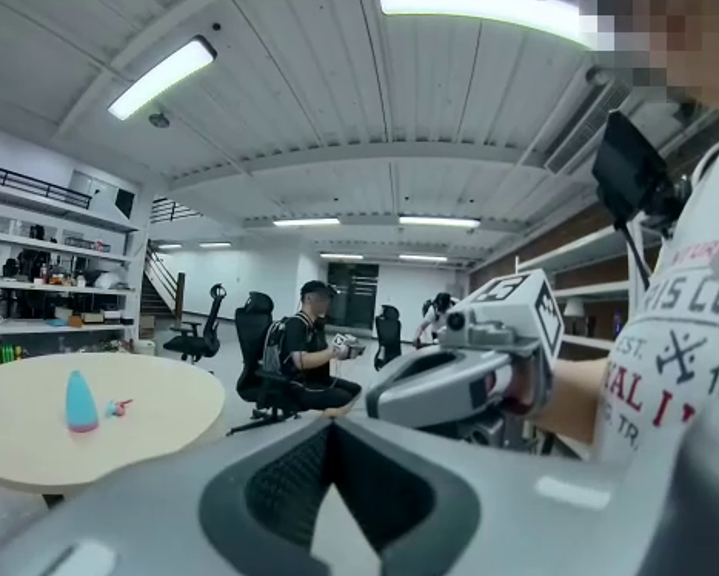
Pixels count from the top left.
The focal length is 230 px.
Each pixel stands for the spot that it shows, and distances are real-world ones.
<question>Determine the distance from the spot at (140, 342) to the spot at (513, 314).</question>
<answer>around 3.42 m</answer>
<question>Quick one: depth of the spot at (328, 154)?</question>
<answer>around 2.42 m</answer>
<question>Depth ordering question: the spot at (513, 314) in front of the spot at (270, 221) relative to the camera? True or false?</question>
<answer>true</answer>
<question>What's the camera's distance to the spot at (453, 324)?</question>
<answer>around 0.21 m</answer>
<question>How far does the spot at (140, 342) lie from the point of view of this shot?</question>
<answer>around 2.06 m</answer>
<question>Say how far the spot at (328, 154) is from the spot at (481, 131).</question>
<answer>around 1.61 m</answer>
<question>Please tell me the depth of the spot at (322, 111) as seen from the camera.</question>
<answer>around 1.91 m</answer>
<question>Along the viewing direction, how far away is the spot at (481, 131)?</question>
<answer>around 1.99 m</answer>
